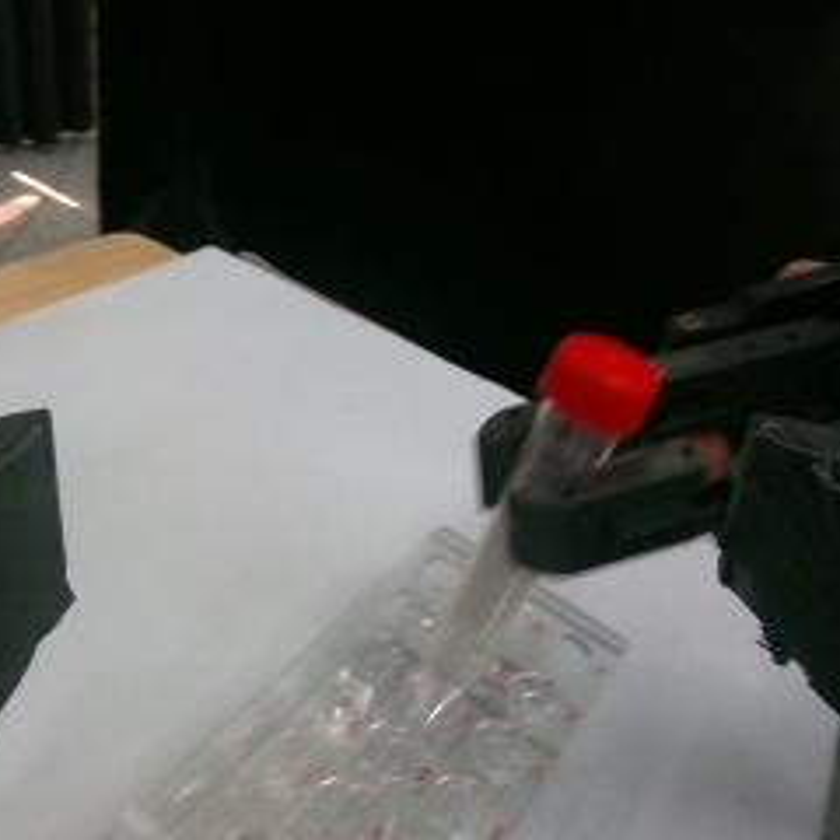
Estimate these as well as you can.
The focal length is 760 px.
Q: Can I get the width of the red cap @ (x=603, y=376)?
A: Just about 2.1 centimeters.
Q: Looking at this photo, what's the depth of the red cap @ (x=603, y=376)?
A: I'd estimate 14.4 centimeters.
